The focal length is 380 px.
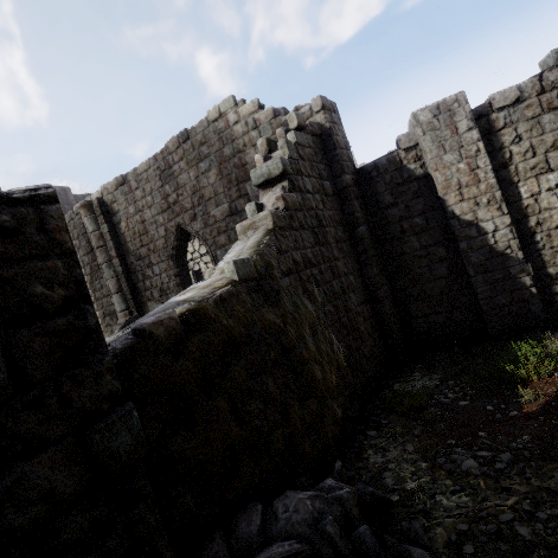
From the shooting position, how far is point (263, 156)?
28.2ft

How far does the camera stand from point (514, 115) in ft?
33.8

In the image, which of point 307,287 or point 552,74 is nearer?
point 307,287

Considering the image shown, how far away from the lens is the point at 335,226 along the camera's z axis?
969 centimetres

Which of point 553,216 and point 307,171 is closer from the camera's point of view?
point 307,171

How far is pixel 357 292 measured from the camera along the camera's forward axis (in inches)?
384

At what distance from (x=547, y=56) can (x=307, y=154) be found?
6535mm

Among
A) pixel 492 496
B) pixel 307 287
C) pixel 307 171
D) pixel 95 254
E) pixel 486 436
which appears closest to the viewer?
pixel 492 496

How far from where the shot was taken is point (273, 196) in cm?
787

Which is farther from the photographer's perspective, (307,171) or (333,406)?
(307,171)

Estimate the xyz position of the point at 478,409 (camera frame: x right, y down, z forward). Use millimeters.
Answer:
(3439, 2278, 6763)

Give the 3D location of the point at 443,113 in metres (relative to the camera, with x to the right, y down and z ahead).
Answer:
(4.23, -4.28, 10.31)

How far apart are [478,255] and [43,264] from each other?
10.4 m

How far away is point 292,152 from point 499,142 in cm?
578

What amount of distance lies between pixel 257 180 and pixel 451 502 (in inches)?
259

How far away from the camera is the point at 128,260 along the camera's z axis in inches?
600

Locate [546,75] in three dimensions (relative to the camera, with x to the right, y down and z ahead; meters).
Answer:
(6.58, -5.02, 10.04)

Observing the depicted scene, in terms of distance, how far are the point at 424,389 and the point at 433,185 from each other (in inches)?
225

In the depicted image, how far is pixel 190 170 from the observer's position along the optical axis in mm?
12962

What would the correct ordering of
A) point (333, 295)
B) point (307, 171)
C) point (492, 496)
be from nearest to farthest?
point (492, 496) < point (333, 295) < point (307, 171)

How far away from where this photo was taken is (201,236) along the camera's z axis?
43.2 ft

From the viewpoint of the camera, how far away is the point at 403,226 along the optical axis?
36.8 ft

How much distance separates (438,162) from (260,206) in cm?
552
